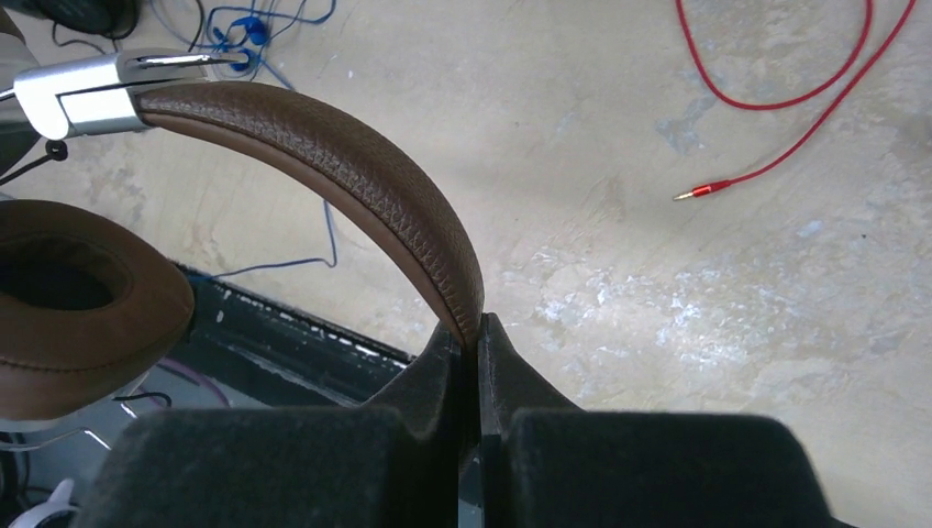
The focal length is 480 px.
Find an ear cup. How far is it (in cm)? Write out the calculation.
Location: (95, 294)
Edge pixels: (97, 216), (97, 399)
Size in pixels = 399 - 216 = 183 px
Real size ~ 6.5 cm
Distance = focal length * real size / size in pixels = 480 * 6.5 / 183 = 17.0 cm
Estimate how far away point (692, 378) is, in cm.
37.8
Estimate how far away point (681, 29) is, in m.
0.326
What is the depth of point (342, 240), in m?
0.448
